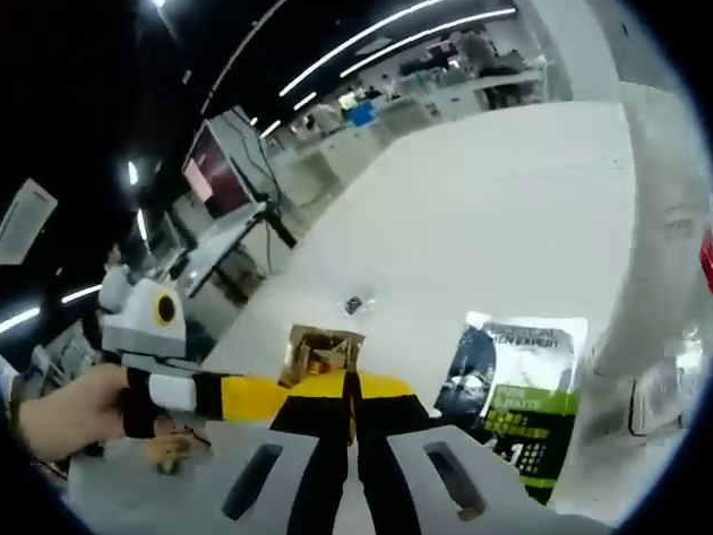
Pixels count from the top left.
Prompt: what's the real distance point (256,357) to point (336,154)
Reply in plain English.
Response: Approximately 2.67 meters.

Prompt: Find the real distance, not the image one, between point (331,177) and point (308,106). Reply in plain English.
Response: The distance is about 2.53 meters.

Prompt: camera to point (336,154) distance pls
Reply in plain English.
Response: That's 2.57 meters.

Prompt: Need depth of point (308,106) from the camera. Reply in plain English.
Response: Maybe 4.11 meters.

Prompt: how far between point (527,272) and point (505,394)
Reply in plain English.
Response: About 0.13 meters.

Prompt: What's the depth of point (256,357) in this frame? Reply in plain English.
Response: Close to 0.33 meters.

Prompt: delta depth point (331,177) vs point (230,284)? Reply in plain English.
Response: Point (331,177) is 1.39 meters farther back.

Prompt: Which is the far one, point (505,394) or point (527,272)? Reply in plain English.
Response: Probably point (527,272).

